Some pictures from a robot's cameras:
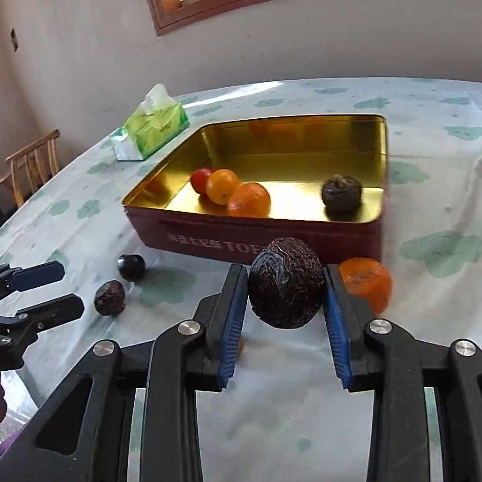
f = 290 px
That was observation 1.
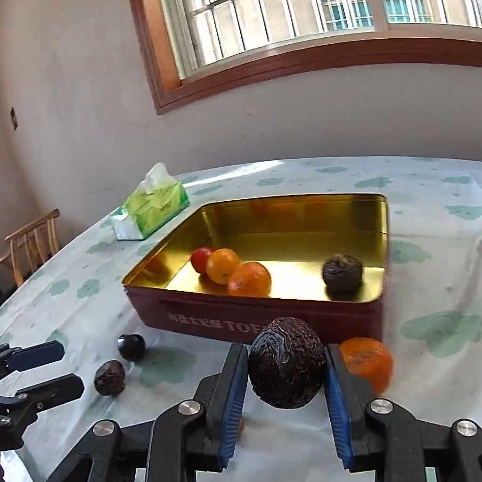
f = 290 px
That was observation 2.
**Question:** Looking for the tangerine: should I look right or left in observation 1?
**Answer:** Right.

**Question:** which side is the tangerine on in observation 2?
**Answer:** Right.

